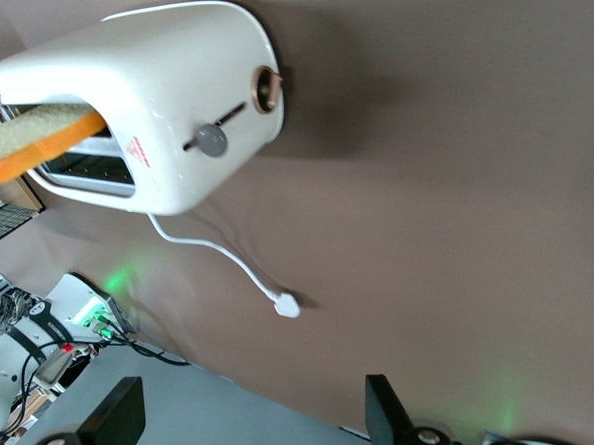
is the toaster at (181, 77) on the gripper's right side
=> no
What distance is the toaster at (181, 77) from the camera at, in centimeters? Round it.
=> 26 cm
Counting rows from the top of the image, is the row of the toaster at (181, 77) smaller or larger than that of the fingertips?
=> smaller
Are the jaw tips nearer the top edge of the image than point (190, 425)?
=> yes
